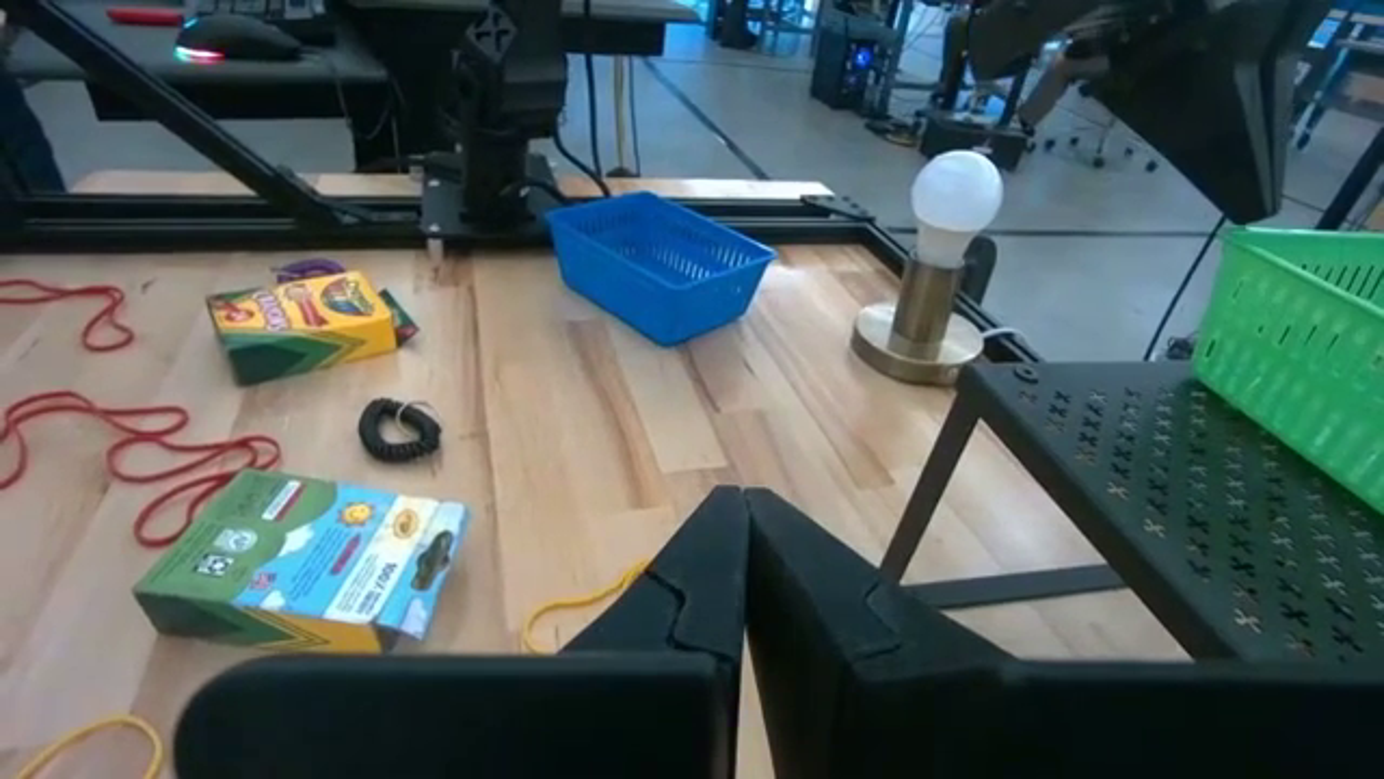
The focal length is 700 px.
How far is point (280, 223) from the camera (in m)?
0.573
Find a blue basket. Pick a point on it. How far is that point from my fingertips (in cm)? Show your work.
Where the fingertips would meet: pixel (753, 512), depth ≈ 10.9 cm
Blue basket: pixel (632, 278), depth ≈ 50.1 cm
Forward = object depth - fingertip depth = 50.1 - 10.9 = 39.2 cm
Right of the fingertips ≈ -4.8 cm
Down from the fingertips ≈ -10.1 cm
Total distance = √(forward² + right² + down²) = √(39.2² + (-4.8)² + (-10.1)²) = 40.8 cm
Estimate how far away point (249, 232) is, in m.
0.560
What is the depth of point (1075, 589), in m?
0.364
